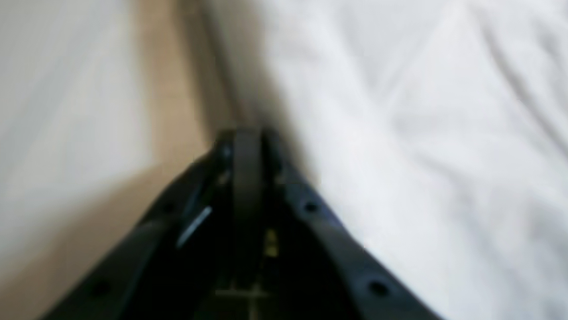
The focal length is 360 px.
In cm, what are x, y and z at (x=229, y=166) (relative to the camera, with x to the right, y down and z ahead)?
(-1.6, 0.2, 10.3)

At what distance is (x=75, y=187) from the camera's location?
10.6 cm

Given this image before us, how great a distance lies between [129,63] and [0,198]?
0.192 feet

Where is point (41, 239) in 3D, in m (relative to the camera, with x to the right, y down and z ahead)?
(-0.073, 0.024, 0.099)

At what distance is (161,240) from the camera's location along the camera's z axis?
7.4 cm

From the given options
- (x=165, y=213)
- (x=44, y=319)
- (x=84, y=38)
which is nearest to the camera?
(x=44, y=319)

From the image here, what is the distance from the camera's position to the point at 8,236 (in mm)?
96

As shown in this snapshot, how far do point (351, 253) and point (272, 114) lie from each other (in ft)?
0.221

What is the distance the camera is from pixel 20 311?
3.69 inches

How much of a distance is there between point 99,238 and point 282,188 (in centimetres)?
6.0

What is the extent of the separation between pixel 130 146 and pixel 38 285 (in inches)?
1.97

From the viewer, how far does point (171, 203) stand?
3.38 inches

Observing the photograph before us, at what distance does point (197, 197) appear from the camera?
89mm

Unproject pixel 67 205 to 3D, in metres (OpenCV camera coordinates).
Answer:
(-0.067, 0.014, 0.104)

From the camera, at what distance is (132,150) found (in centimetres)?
11.5

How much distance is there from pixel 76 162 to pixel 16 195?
0.063 ft

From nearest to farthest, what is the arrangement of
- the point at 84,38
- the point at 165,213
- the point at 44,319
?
the point at 44,319, the point at 165,213, the point at 84,38

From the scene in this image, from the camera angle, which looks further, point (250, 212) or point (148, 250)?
point (250, 212)

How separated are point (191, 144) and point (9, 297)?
72mm

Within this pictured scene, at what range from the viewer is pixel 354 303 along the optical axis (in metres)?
0.062

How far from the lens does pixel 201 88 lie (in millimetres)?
128

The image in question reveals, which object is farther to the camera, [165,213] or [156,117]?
[156,117]
